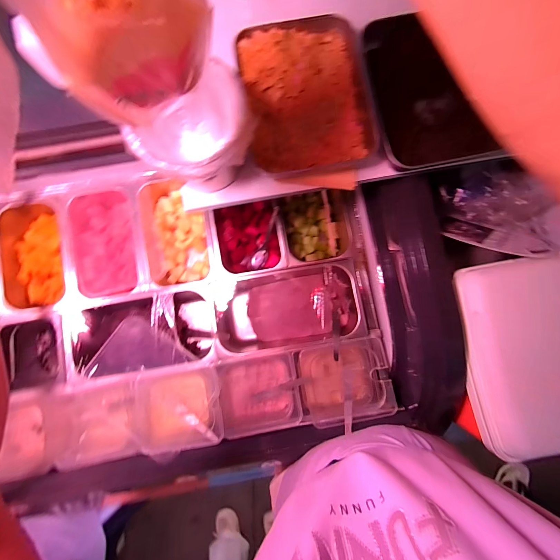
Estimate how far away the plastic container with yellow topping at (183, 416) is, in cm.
58.0
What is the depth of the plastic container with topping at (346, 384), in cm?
60.1
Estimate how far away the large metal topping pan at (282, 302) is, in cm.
64.2
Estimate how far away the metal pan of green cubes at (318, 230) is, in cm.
66.2
